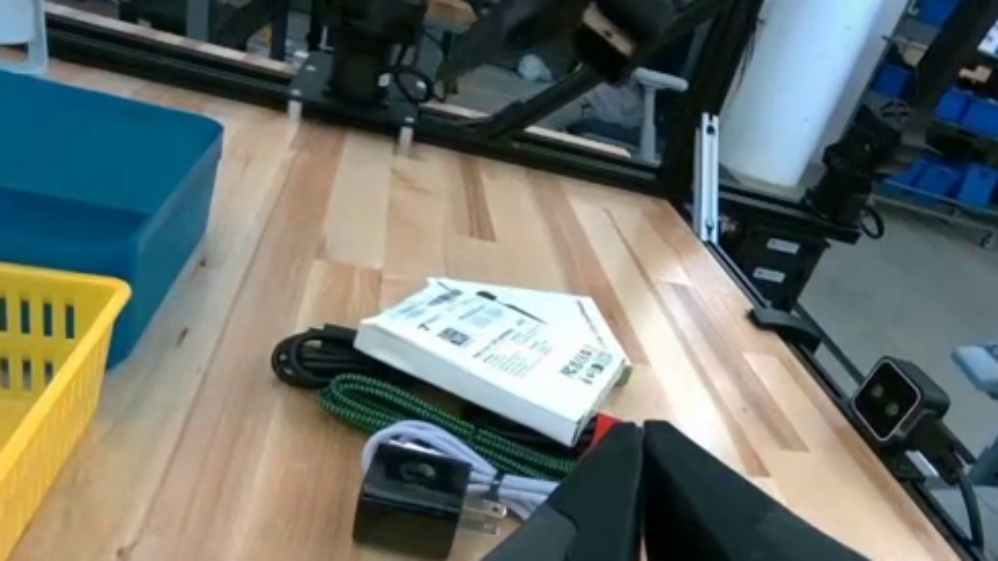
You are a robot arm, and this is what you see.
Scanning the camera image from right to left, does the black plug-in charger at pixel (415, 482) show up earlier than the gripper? no
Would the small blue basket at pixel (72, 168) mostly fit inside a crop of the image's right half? no
